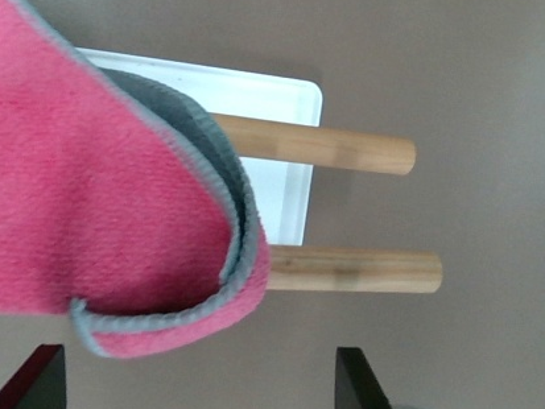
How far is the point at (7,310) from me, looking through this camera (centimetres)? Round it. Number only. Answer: 14
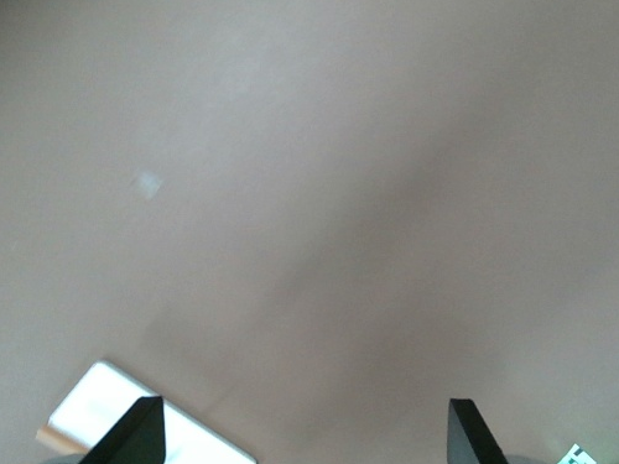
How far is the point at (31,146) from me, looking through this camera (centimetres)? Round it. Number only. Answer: 53
